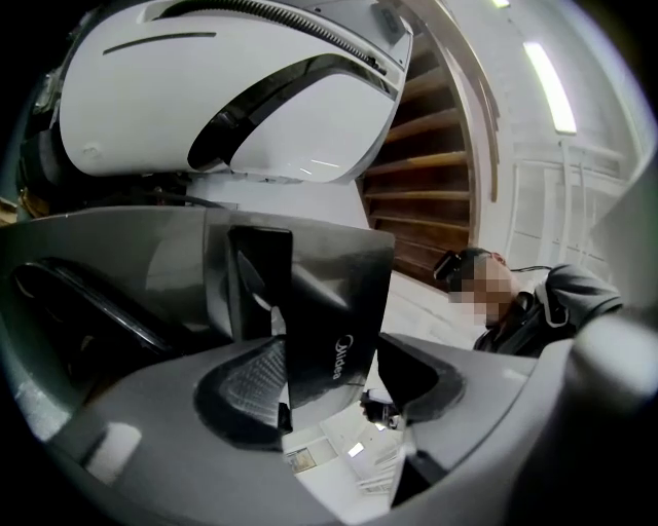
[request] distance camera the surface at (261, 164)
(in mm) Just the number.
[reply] 308
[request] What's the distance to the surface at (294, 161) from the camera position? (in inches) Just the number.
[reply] 12.7
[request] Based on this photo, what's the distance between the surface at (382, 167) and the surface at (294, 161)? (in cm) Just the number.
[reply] 131.2
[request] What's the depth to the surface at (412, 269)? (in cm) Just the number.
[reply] 184.5
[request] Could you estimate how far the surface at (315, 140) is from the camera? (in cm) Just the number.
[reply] 28.8
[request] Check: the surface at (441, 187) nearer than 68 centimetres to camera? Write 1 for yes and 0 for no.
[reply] 0
